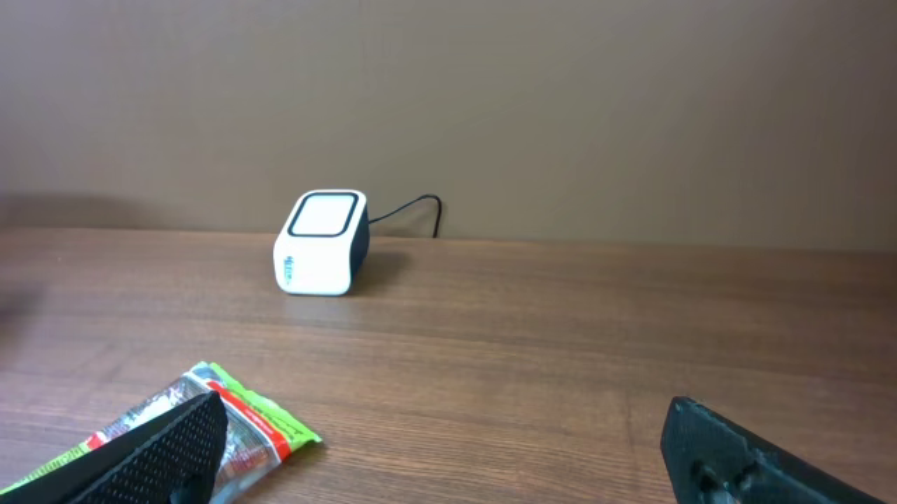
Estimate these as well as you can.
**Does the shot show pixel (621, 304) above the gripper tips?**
Yes.

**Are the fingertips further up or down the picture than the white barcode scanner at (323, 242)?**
The fingertips are further down in the picture.

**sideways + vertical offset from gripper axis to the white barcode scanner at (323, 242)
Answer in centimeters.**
Go 13.5 cm left and 12.8 cm down.

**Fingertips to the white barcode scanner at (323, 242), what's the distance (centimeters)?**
It's 42.5 cm.

